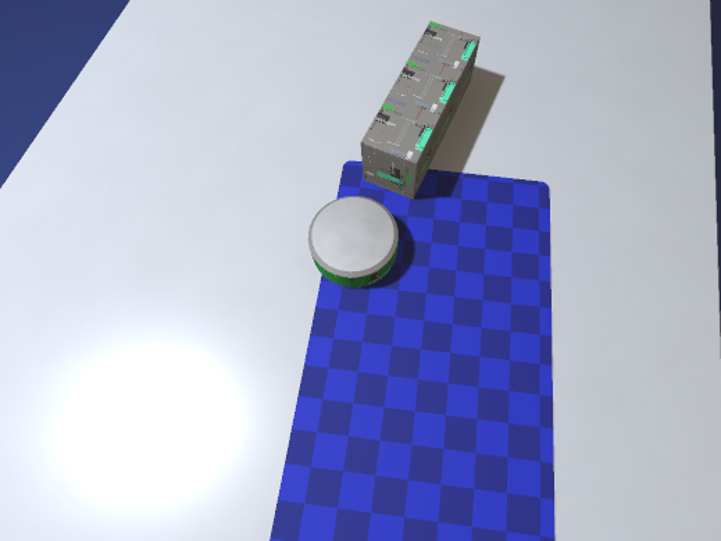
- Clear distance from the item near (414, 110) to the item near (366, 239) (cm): 3
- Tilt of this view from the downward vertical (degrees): 22
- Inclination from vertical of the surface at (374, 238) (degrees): 90
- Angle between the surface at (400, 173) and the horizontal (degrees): 90
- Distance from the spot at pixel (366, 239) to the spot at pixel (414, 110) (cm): 14
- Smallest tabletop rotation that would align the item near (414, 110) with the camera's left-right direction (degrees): 65
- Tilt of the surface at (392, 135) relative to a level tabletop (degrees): 0
